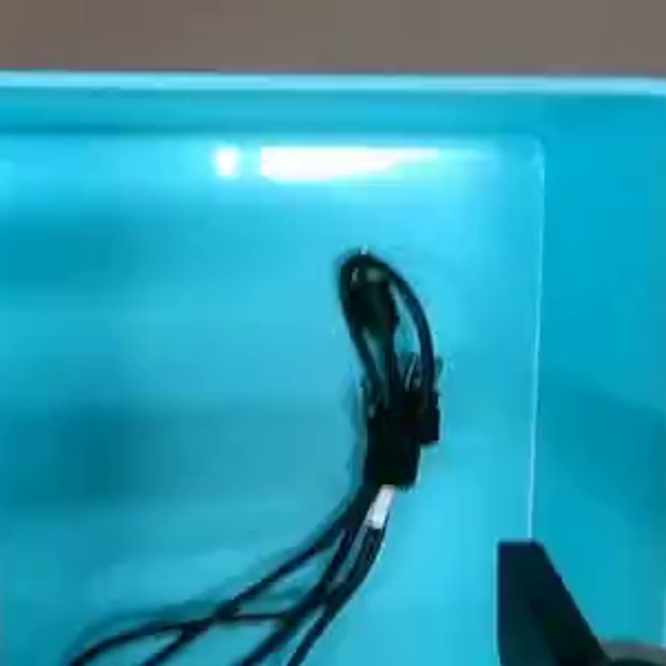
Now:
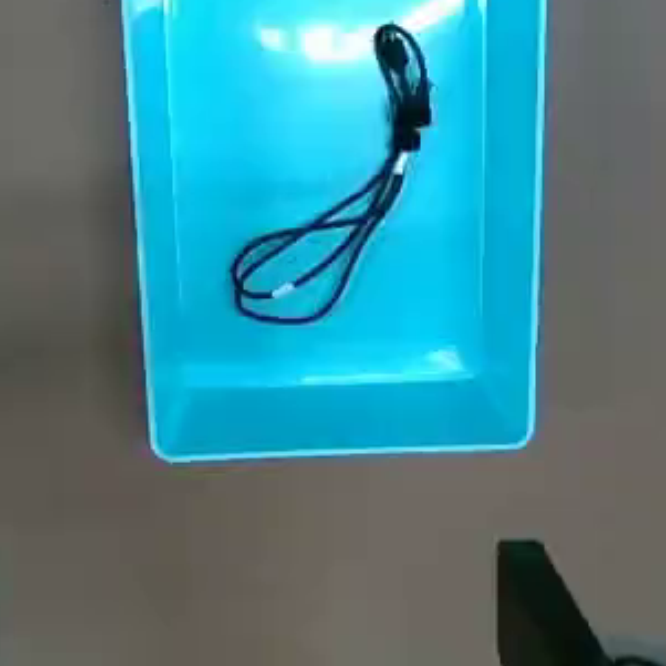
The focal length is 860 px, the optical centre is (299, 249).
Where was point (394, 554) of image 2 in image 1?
out of view
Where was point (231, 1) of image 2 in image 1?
[73, 187]
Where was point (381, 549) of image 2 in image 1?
out of view
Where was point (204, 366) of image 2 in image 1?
out of view
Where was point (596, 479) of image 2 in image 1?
out of view
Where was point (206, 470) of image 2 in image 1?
out of view
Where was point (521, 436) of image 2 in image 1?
out of view
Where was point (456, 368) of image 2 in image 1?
out of view
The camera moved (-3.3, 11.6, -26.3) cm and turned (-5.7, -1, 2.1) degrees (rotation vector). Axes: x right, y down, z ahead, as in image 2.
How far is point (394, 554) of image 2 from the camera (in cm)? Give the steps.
Match in image 1: out of view, so can't triangulate
Estimated depth ≈ 66.0 cm
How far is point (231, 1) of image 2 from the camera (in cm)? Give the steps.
Match in image 1: (73, 187)
Lens distortion: small
With the camera's turn undone = (73, 187) rotated by (5.7, 1, -2.1) degrees = (83, 109)
Shift in x = 83 - 231 = -148 px
Pixels from centre = 83 - 299 = -216 px
Depth = (focal length · move right - pixels from centre · move ahead) / shift = (860 · (-3.3) - (-216) · (-26.3)) / (-148) = (-2838 - 5680.8) / (-148) = -8518.8 / (-148) = 57.6 cm
